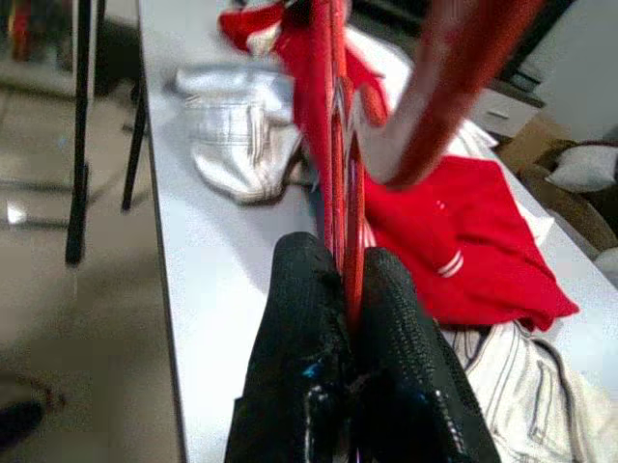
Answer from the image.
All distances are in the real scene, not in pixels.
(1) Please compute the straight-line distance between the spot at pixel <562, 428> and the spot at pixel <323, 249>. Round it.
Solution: 33 cm
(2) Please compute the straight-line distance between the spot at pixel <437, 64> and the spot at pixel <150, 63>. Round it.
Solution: 47 cm
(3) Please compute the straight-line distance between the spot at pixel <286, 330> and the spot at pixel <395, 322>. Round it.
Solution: 2 cm
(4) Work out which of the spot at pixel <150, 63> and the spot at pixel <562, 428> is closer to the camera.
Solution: the spot at pixel <562, 428>
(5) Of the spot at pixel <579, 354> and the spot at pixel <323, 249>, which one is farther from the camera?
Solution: the spot at pixel <579, 354>
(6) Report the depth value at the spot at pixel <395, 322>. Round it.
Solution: 6 cm
